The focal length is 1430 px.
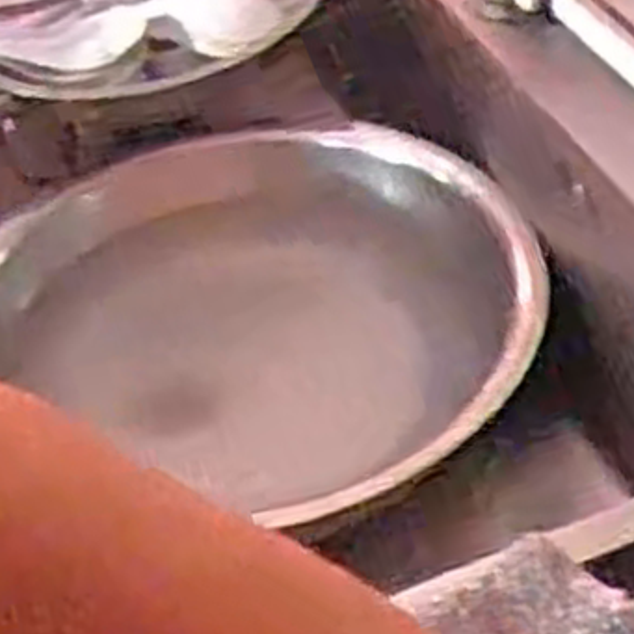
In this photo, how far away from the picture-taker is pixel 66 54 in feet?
3.11

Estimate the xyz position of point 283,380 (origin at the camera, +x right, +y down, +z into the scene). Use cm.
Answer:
(-2.3, 4.5, 103.2)

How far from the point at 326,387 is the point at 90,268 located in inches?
7.38

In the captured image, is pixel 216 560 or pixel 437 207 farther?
pixel 437 207

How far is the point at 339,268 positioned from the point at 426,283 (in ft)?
0.20

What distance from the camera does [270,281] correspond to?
99.1cm

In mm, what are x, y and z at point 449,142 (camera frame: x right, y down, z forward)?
(86, -114, 923)

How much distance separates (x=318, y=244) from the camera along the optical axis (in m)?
0.97

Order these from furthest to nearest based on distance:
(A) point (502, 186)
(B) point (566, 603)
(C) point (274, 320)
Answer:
(C) point (274, 320) → (A) point (502, 186) → (B) point (566, 603)

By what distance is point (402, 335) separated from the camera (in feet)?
3.32

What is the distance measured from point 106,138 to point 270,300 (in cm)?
15.8

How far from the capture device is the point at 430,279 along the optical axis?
0.98 metres

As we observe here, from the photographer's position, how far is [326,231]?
3.186ft

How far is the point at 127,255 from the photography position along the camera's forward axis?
38.75 inches

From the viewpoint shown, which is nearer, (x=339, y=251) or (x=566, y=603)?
(x=566, y=603)

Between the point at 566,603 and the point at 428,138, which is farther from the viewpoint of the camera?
the point at 428,138

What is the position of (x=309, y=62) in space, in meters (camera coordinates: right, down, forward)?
(-0.005, -0.171, 0.954)

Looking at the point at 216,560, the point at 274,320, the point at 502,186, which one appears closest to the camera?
the point at 216,560

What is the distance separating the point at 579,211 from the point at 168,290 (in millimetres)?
313

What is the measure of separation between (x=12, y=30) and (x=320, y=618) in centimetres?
73.8

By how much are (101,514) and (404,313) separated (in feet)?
2.32

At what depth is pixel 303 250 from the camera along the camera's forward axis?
979mm

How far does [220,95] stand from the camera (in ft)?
3.19
